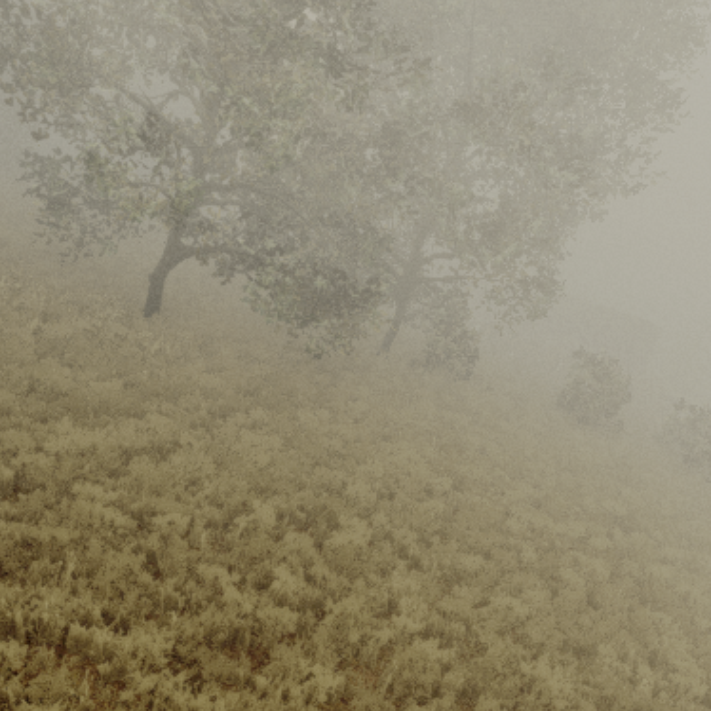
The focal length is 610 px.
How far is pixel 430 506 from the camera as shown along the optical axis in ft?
36.7

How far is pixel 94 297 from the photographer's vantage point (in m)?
19.2

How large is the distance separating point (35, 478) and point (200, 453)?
9.29 ft

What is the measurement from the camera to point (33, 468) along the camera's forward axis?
9.08 meters

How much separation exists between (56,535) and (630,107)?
772 inches

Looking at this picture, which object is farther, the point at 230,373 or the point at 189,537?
the point at 230,373

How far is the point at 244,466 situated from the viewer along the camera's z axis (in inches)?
415

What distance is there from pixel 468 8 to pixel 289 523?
1931 cm

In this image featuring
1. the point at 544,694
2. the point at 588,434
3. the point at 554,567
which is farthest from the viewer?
the point at 588,434

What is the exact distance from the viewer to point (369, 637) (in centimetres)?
743

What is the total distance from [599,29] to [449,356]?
1219 centimetres

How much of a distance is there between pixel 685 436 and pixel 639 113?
13.6 metres

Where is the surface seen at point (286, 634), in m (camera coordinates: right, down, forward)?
(-0.78, 3.24, 6.87)

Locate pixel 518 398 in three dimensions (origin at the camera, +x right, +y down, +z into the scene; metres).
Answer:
(6.99, 1.89, 25.20)

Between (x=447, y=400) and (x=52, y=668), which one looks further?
(x=447, y=400)

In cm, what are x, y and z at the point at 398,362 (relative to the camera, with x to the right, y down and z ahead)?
(178, 36, 2385)

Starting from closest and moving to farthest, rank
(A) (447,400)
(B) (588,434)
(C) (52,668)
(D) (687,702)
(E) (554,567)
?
1. (C) (52,668)
2. (D) (687,702)
3. (E) (554,567)
4. (A) (447,400)
5. (B) (588,434)

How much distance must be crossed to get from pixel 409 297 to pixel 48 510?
18530mm

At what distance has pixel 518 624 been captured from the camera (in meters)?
8.51

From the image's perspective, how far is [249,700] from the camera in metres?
5.20

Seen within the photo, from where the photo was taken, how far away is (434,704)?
20.1 ft

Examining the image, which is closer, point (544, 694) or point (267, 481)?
point (544, 694)
